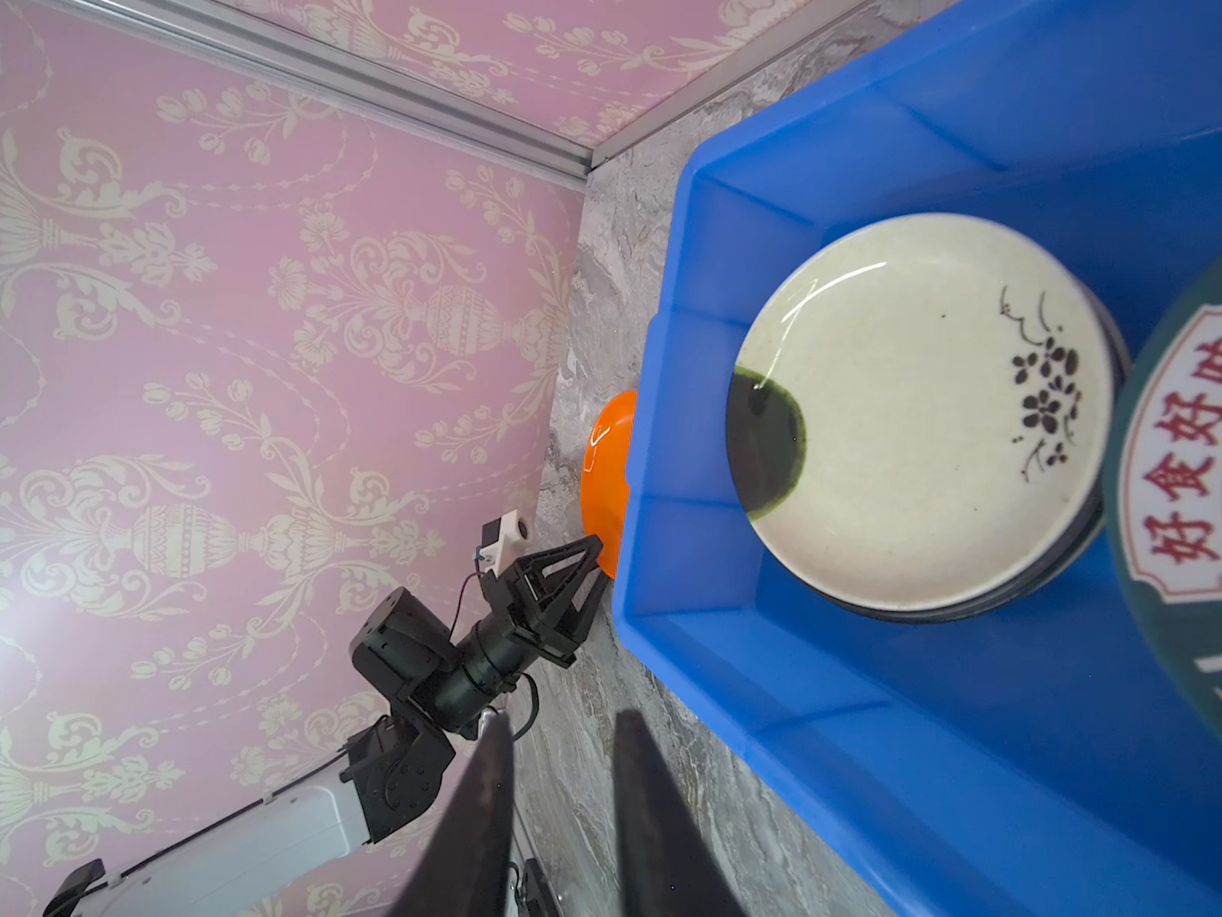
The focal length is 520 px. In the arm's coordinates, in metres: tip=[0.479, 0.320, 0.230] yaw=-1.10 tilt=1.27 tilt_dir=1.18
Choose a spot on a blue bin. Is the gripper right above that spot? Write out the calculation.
Blue bin: at (997, 756)
Where the gripper would land: (1090, 690)
Gap right in the picture ≈ -0.035 m
Gap up in the picture ≈ -0.024 m
Picture right, in the arm's axes = (cos(yaw), sin(yaw)) = (cos(-1.10), sin(-1.10)) = (0.454, -0.891)
Picture up, in the arm's axes = (-sin(yaw), cos(yaw)) = (0.891, 0.454)
Move = gap right × picture right + gap up × picture up = -0.035 × (0.454, -0.891) + (-0.024) × (0.891, 0.454) = (-0.037, 0.020) m
New position = tip + move = (0.479, 0.320) + (-0.037, 0.020) = (0.442, 0.340) m
Length of the move = √((-0.037)² + 0.020²) = 0.042 m
Lined up (within 0.02 m)? 0.042 ≥ 0.02, so no
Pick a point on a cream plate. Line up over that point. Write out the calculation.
Cream plate: at (926, 383)
Where the gripper would land: (1090, 690)
Gap right in the picture ≈ -0.014 m
Gap up in the picture ≈ 0.111 m
Picture right, in the arm's axes = (cos(yaw), sin(yaw)) = (cos(-1.10), sin(-1.10)) = (0.454, -0.891)
Picture up, in the arm's axes = (-sin(yaw), cos(yaw)) = (0.891, 0.454)
Move = gap right × picture right + gap up × picture up = -0.014 × (0.454, -0.891) + 0.111 × (0.891, 0.454) = (0.093, 0.063) m
New position = tip + move = (0.479, 0.320) + (0.093, 0.063) = (0.572, 0.383) m
Length of the move = √(0.093² + 0.063²) = 0.112 m
Lined up already (within 0.02 m)? 0.112 ≥ 0.02, so no
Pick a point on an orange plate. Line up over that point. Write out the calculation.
Orange plate: at (605, 463)
Where the gripper would land: (1090, 690)
Gap right in the picture ≈ -0.295 m
Gap up in the picture ≈ 0.164 m
Picture right, in the arm's axes = (cos(yaw), sin(yaw)) = (cos(-1.10), sin(-1.10)) = (0.454, -0.891)
Picture up, in the arm's axes = (-sin(yaw), cos(yaw)) = (0.891, 0.454)
Move = gap right × picture right + gap up × picture up = -0.295 × (0.454, -0.891) + 0.164 × (0.891, 0.454) = (0.012, 0.337) m
New position = tip + move = (0.479, 0.320) + (0.012, 0.337) = (0.491, 0.657) m
Length of the move = √(0.012² + 0.337²) = 0.337 m
Lined up already (within 0.02 m)? 0.337 ≥ 0.02, so no
